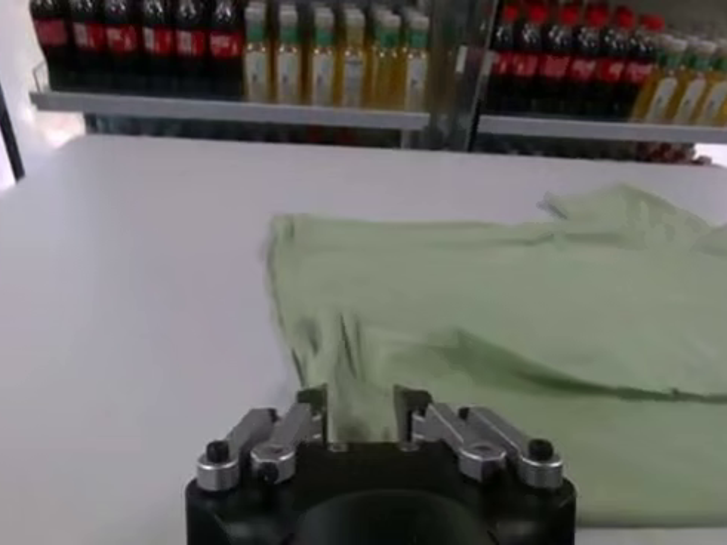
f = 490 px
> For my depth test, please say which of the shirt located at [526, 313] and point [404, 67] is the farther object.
point [404, 67]
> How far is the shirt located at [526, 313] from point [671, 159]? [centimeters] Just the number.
132.8
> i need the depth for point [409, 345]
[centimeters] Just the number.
35.3
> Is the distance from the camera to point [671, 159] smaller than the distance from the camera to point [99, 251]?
No.
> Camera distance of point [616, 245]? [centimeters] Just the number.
53.3
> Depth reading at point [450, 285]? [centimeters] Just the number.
44.0
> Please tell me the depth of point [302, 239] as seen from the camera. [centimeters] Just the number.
47.6
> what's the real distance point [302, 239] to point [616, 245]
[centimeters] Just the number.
33.2
